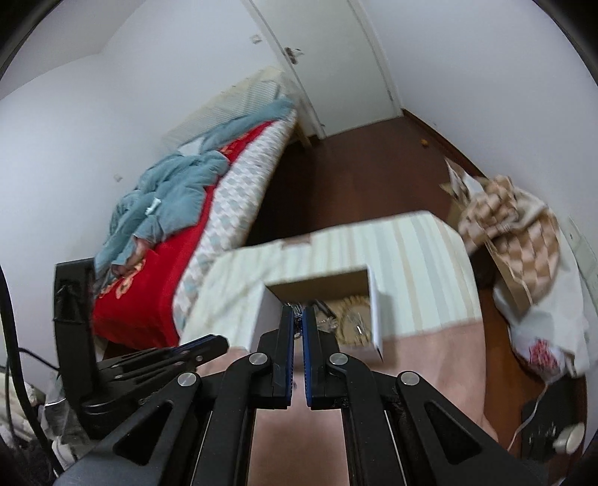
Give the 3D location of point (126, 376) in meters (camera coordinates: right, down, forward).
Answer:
(-0.120, 0.086, 0.111)

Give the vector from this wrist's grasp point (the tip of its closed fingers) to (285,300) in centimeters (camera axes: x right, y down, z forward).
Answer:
(-2.3, 4.7, 27.9)

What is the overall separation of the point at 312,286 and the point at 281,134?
130.9cm

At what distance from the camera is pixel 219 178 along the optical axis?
971 millimetres

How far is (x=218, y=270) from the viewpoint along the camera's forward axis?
58.5cm

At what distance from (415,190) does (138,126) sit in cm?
288.3

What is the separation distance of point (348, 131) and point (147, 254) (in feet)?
6.975

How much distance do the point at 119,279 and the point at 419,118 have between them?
238.9 centimetres

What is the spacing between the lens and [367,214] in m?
1.174

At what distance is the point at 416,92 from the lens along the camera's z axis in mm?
1291

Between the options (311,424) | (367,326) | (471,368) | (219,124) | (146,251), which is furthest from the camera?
(219,124)

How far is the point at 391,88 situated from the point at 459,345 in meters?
2.358

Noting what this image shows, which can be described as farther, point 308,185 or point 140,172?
point 140,172

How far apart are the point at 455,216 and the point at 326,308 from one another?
2.241 feet

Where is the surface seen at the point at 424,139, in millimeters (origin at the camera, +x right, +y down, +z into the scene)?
(937, -848, 1369)

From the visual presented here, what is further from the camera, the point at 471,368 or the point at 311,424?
the point at 311,424

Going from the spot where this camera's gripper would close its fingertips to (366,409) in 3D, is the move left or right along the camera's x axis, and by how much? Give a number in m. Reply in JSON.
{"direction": "right", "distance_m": 0.018}

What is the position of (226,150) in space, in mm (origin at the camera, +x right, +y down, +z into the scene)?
(-519, -758, 1512)

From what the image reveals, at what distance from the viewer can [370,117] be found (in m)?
1.966

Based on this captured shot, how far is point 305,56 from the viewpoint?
5.050 ft

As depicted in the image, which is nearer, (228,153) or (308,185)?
(228,153)

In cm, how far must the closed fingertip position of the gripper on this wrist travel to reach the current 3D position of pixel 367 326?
23.5

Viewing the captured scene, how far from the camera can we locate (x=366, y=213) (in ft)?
3.877

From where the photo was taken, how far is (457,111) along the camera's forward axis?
33.46 inches

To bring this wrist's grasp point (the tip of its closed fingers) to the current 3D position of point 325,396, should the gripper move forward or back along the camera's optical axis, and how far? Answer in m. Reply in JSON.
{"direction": "back", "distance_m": 0.068}

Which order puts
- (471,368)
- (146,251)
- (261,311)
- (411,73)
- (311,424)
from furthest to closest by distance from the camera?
(411,73), (146,251), (261,311), (311,424), (471,368)

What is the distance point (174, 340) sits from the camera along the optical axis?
20.85 inches
